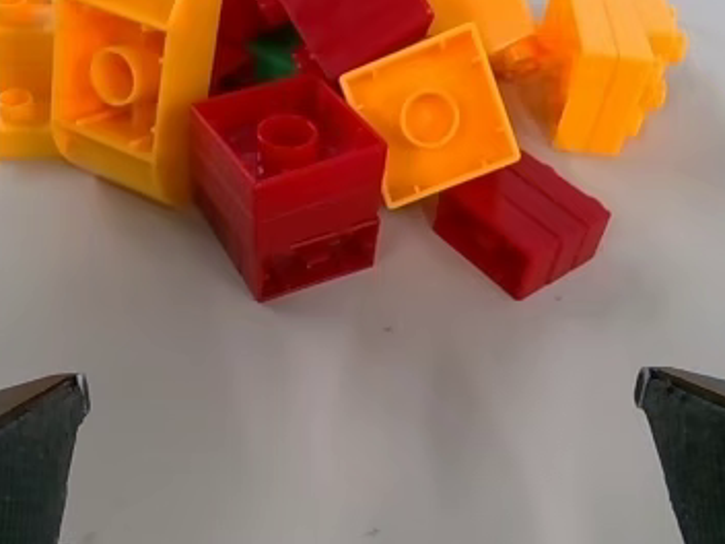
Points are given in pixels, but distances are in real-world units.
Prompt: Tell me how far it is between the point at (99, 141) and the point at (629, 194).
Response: That's roughly 13.2 centimeters.

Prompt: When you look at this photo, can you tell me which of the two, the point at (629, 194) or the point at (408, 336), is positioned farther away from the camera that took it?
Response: That's the point at (629, 194).

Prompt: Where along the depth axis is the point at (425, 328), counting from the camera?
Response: Around 17.7 centimeters.

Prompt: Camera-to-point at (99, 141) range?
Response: Roughly 19.0 centimeters.

